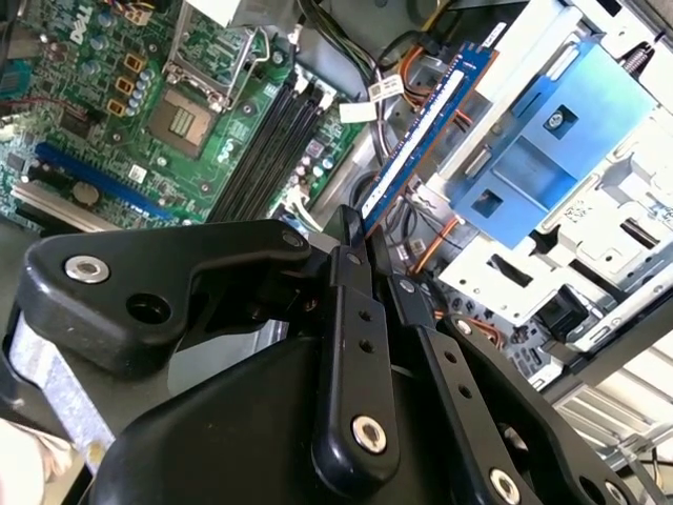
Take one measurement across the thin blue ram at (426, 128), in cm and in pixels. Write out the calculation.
Real span ≈ 6.8 cm
Endpoints: (364, 224), (481, 46)
Span in the image = √((481 − 364)² + (224 − 46)²) = 213 px
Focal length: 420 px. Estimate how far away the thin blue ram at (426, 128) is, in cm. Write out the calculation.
Distance = focal length × real span ÷ span in the image = 420 × 6.8 ÷ 213 = 13.4 cm
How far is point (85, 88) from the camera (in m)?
0.306
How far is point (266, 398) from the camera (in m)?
0.069
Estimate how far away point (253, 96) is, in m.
0.310
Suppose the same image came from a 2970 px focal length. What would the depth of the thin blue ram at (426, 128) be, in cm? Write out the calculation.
Distance = focal length × real span ÷ span in the image = 2970 × 6.8 ÷ 213 = 94.8 cm
